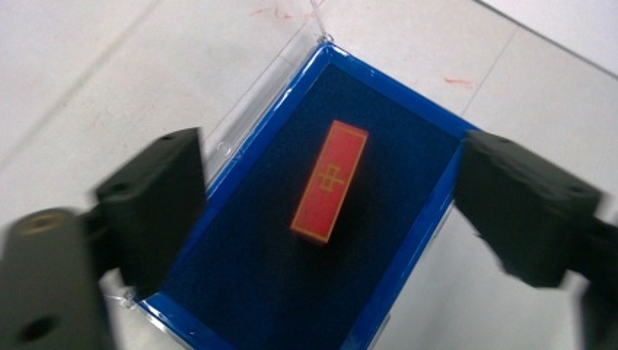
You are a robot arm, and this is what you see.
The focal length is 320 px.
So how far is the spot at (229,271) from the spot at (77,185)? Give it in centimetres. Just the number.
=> 8.4
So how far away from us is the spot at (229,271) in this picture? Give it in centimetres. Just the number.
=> 12.0
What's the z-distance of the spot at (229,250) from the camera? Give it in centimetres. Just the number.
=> 12.2
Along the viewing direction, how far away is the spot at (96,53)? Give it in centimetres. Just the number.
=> 15.9
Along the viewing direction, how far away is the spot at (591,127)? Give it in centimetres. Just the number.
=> 14.8
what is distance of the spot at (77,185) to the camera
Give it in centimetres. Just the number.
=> 14.2
